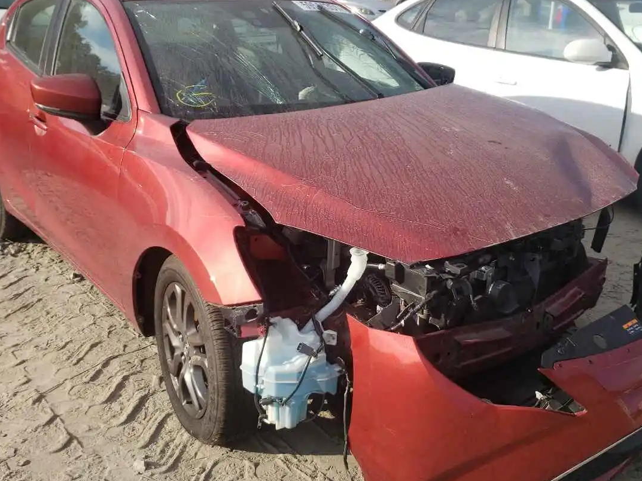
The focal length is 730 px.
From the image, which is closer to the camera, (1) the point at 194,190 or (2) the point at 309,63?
(1) the point at 194,190

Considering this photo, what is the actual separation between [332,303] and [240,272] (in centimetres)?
33

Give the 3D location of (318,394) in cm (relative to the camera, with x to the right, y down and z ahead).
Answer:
(-1, 53, 251)

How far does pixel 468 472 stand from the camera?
7.18 ft

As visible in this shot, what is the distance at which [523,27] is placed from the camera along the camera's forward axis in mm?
5938

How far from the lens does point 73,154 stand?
134 inches

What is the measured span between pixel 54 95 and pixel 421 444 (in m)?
2.00

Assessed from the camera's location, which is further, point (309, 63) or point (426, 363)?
point (309, 63)

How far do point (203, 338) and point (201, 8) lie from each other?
1.69 m

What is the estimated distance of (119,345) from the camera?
3.75 meters

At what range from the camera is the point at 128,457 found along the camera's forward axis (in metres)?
2.91

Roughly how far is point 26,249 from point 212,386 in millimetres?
2787

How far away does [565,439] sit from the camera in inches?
85.3

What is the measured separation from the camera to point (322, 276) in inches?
105

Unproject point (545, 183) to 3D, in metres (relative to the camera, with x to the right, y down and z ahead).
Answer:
(0.84, -0.21, 2.66)

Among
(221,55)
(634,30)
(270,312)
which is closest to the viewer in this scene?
(270,312)

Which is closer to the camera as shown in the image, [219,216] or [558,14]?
[219,216]

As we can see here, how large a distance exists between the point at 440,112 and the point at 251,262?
1309mm

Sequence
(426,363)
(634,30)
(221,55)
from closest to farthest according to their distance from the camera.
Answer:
(426,363)
(221,55)
(634,30)

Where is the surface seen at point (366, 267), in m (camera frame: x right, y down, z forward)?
(0.16, 0.09, 2.47)

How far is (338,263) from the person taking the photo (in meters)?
2.59

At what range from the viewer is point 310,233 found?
262 centimetres

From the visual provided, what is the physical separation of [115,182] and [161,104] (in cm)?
38
